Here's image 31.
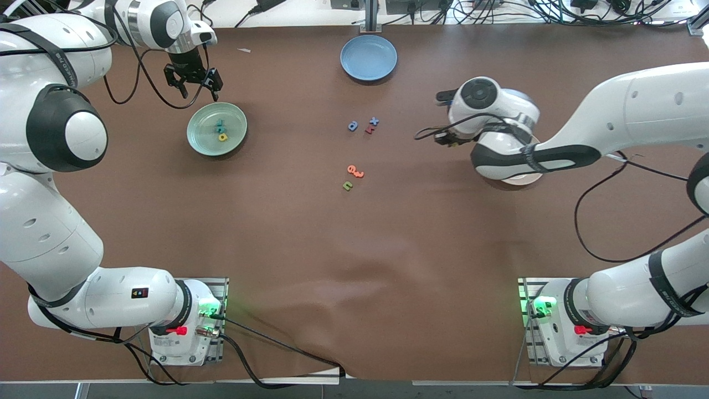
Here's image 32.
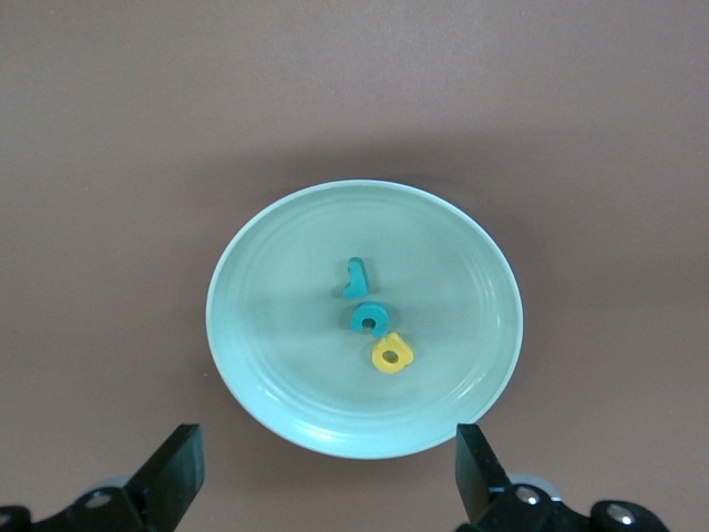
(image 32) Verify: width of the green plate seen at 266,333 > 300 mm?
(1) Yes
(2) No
2
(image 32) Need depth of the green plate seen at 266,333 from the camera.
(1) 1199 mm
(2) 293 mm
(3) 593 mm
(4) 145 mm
2
